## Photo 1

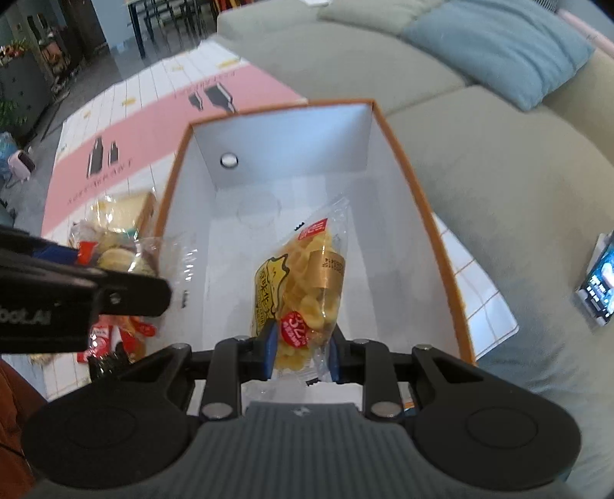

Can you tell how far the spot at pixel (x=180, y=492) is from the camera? 3 centimeters.
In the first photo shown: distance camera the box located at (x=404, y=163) 23 centimeters.
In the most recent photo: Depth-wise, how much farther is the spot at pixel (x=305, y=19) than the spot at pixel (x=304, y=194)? 47 centimeters.
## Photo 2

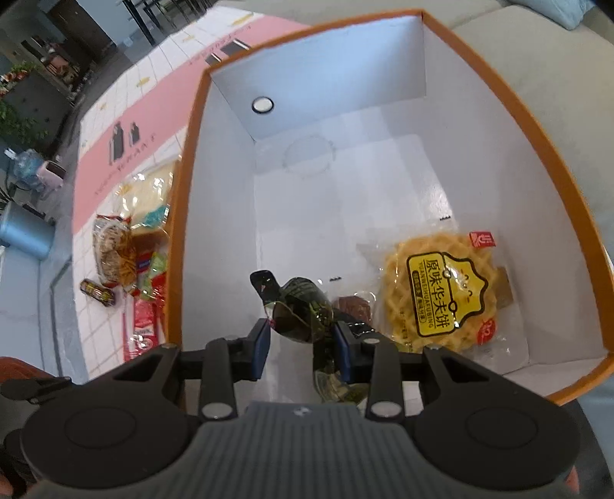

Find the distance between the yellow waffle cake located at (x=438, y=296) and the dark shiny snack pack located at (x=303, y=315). 9 centimeters.
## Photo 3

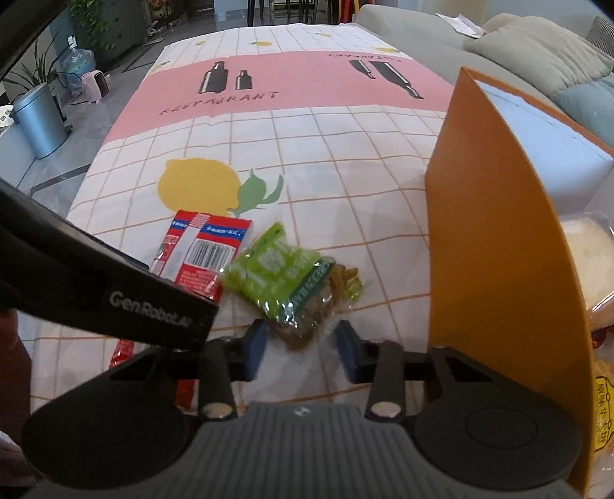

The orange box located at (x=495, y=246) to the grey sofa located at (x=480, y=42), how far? 108 centimeters.
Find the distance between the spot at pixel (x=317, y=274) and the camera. 15 centimeters.
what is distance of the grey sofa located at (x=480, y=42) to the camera 65 centimeters.
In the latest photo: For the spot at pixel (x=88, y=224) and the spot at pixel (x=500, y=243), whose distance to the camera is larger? The spot at pixel (x=88, y=224).
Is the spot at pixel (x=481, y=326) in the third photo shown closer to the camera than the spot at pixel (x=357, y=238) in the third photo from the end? Yep.
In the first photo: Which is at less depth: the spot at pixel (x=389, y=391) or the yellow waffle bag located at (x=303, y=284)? The spot at pixel (x=389, y=391).
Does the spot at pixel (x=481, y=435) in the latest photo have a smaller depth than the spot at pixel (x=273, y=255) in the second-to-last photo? Yep.
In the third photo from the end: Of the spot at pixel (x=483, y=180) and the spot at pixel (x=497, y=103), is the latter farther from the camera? Yep.
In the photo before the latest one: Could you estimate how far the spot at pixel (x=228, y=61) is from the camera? 21 centimeters.
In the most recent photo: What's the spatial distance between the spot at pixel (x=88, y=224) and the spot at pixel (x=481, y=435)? 30 centimeters.
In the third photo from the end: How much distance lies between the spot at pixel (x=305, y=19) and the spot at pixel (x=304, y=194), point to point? 97 centimeters.
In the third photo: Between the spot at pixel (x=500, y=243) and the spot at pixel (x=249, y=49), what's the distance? 64 centimeters.
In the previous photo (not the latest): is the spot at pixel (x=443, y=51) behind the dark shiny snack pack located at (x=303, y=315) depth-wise Yep.
